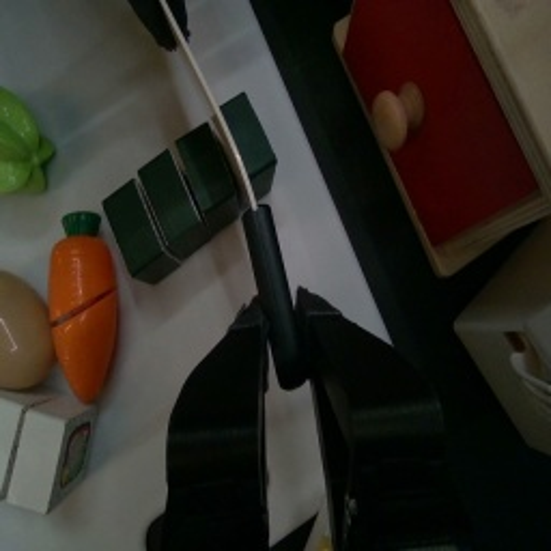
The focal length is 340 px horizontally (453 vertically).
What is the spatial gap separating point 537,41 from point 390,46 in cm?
7.3

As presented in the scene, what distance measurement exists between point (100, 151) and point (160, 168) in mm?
75

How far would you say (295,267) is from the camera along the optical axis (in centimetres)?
22.3

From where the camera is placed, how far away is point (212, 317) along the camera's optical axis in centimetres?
21.8

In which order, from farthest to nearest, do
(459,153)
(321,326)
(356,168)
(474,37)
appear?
(356,168) > (459,153) > (474,37) > (321,326)

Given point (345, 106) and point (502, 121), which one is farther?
point (345, 106)

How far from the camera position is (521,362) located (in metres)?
0.150

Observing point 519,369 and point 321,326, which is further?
point 519,369

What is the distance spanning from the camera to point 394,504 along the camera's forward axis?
0.068 meters

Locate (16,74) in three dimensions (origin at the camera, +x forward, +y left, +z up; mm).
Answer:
(239, 186, 106)

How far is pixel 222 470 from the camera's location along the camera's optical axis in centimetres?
7.1

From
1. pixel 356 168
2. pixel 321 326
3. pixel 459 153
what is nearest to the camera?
pixel 321 326

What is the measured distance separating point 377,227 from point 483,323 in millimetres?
77

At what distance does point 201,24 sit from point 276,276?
7.55 inches

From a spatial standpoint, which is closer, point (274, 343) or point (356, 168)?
point (274, 343)

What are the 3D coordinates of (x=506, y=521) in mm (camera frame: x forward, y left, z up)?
(206, -141, -115)

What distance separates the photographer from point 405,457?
0.241 ft

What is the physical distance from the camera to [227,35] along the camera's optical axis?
9.55 inches

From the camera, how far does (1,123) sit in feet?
0.645

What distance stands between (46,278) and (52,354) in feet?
0.151

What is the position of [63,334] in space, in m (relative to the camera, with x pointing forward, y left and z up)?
(0.190, 0.121, -0.026)

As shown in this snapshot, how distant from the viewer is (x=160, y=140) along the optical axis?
0.765ft

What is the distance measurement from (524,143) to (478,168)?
2.9 cm
